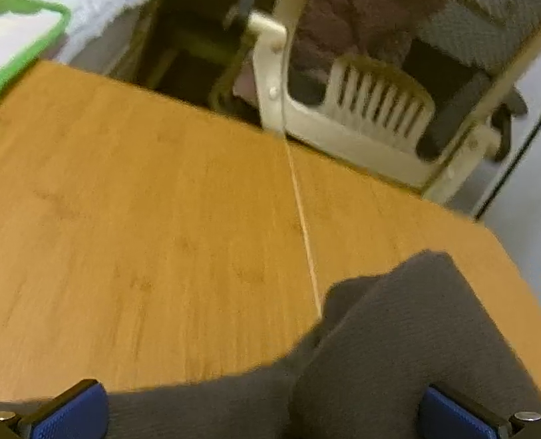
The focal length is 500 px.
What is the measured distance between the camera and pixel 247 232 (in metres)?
0.314

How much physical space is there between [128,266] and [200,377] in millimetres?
72

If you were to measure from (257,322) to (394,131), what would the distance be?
0.644 m

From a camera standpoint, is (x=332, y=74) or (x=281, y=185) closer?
(x=281, y=185)

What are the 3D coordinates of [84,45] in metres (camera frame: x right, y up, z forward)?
(-0.219, 0.212, 0.539)

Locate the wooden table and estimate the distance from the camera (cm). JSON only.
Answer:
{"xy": [128, 226], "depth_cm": 26.9}

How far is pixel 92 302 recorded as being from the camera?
0.702ft

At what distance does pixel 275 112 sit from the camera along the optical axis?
0.765m

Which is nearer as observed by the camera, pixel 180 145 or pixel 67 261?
pixel 67 261

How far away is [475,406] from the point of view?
107 millimetres

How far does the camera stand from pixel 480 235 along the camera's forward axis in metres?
0.493

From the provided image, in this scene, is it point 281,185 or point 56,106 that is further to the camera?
point 281,185

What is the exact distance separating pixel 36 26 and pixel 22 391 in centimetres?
42.1

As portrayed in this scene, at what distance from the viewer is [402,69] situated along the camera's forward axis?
78.6cm

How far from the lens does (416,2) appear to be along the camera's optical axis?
71.8cm

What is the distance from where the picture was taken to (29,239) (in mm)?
226

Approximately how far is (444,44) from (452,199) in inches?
22.39

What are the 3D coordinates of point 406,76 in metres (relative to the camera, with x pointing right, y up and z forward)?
(0.228, 0.244, 0.790)
